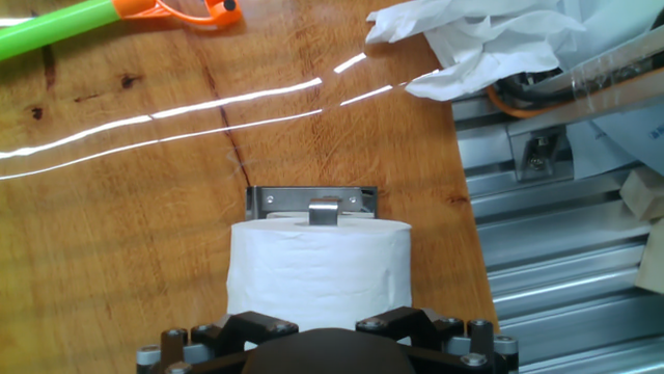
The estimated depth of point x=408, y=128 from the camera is thirty-seven centimetres.
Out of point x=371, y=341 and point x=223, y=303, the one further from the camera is point x=223, y=303.
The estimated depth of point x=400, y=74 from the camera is thirty-seven centimetres.
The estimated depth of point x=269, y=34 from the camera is thirty-seven centimetres.
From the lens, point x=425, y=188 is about thirty-seven centimetres away.
